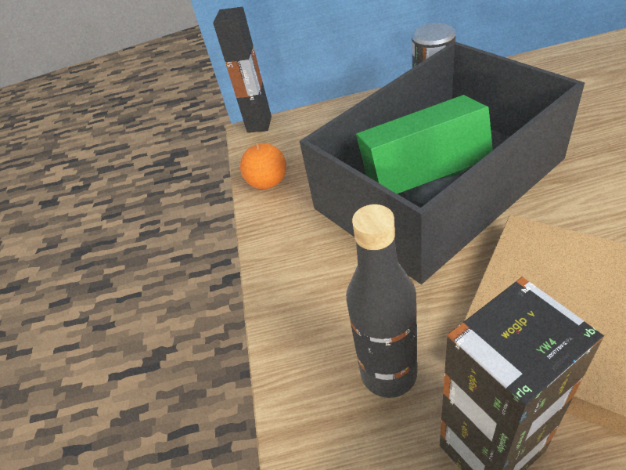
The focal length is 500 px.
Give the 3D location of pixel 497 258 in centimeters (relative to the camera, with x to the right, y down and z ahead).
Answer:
(20.7, 2.7, 55.8)

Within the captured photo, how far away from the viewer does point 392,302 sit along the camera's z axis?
39.7 cm

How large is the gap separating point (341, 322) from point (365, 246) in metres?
0.234

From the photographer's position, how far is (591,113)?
0.755 m

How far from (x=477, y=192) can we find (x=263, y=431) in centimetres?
35.0

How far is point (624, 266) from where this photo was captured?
0.524m

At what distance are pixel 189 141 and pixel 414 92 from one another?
1846 mm

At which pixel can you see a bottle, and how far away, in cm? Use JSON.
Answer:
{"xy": [382, 307], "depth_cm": 39.8}

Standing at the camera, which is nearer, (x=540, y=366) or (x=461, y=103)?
(x=540, y=366)

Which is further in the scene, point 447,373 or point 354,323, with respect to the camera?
point 354,323

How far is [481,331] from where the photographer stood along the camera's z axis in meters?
0.319

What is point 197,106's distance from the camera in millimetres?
2603

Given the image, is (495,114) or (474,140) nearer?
(474,140)

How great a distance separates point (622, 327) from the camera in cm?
48.0

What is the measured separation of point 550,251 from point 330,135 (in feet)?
0.982

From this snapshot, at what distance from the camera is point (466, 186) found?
1.777ft

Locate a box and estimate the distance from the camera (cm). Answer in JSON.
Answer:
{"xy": [242, 68], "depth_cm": 77.6}

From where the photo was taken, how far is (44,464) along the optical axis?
4.600 feet

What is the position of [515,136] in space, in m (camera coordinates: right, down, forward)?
(0.230, -0.112, 0.564)
